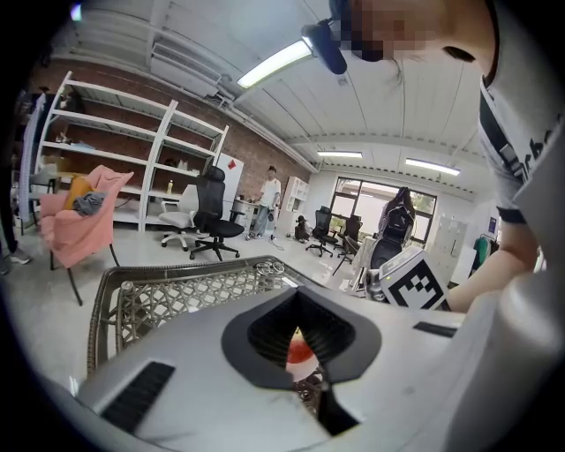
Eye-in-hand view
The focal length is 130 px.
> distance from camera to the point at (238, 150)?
2.54 metres
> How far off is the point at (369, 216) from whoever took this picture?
3.55 metres
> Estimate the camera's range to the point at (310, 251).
2.84 metres
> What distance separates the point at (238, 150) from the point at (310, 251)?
2.70 metres
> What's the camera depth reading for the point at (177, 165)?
1.55 metres
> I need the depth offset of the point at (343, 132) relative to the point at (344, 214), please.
-1.63 metres
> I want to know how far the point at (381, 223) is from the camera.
1.23 metres
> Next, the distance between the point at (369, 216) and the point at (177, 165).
4.60 metres
